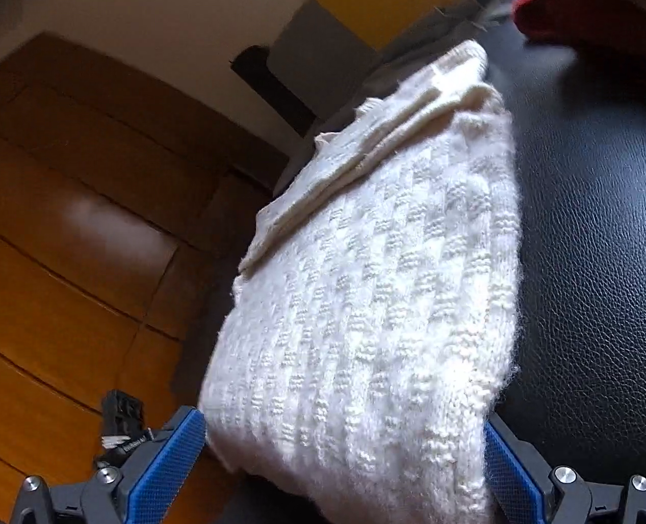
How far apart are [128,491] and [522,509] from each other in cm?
10.5

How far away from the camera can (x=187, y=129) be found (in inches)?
55.98

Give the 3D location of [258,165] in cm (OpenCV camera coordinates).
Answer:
(-33.7, -51.8, 159.3)

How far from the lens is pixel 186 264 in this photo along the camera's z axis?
1.202m

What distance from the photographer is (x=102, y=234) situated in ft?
3.400

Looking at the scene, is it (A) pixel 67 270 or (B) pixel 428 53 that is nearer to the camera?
(B) pixel 428 53

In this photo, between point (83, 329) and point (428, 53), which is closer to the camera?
point (428, 53)

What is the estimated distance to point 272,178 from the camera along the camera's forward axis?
1604 mm

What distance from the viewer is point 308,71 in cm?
103.7

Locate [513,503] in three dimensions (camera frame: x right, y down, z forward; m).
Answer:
(0.054, 0.066, 0.057)

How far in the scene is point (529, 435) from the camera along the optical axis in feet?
0.271

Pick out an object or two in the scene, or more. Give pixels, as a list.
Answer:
- red garment (579, 14)
- sweater (375, 314)

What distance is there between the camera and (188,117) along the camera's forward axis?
4.758 ft

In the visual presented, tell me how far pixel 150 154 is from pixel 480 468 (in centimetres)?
158.2

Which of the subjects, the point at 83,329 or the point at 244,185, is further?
the point at 244,185

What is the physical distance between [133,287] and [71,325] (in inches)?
11.61

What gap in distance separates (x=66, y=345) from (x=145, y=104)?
1.222 m

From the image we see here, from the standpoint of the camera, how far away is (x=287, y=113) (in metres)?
1.301
